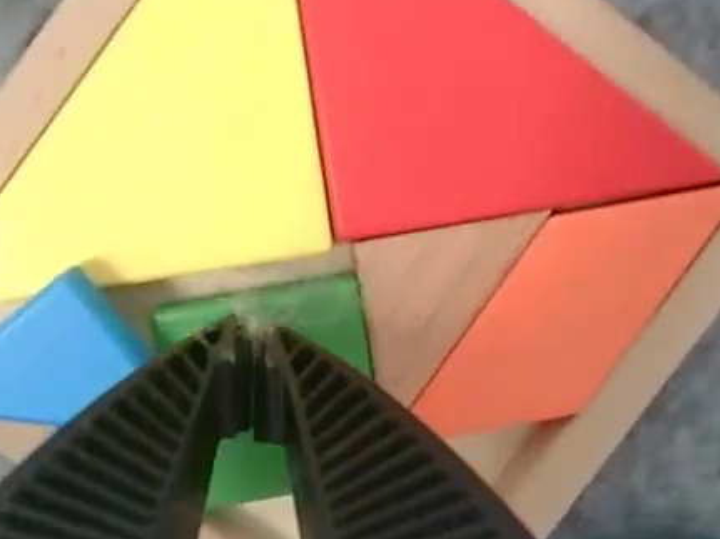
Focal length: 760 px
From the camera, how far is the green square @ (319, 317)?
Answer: 12.9 cm
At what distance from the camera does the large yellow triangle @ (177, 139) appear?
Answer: 12.2 cm
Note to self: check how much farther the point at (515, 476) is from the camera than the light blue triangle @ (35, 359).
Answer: 2.5 cm
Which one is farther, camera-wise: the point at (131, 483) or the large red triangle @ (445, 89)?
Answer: the large red triangle @ (445, 89)
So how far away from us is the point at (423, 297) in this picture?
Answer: 13.2 cm
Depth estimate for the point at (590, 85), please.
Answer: 13.1 cm
